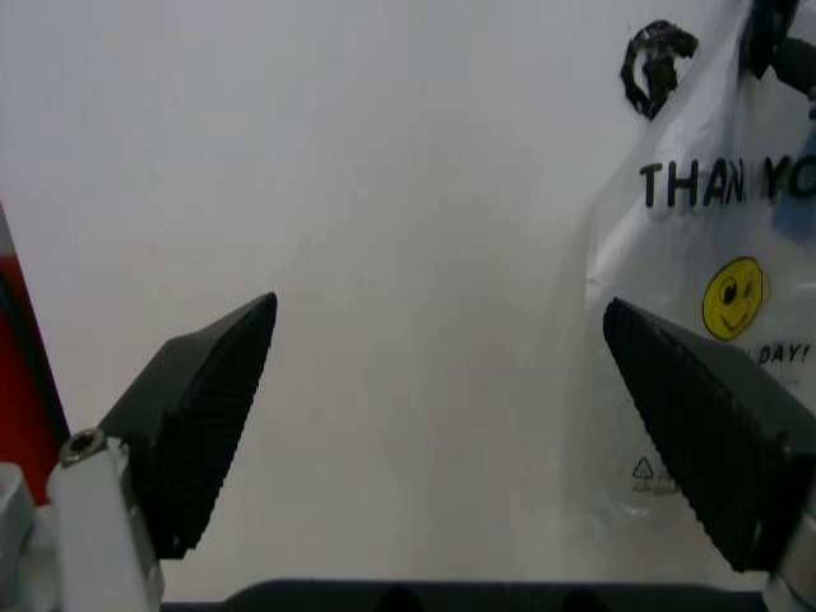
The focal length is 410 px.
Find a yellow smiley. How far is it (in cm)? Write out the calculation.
Position in the image: (732, 300)
Edges: (704, 298), (763, 298)
Apparent size = 763 - 704 = 59 px
Physical size ~ 6.1 cm
Depth = focal length * physical size / apparent size = 410 * 6.1 / 59 = 42.4 cm
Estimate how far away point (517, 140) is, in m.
0.403
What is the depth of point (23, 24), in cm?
40.4
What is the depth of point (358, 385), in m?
0.472
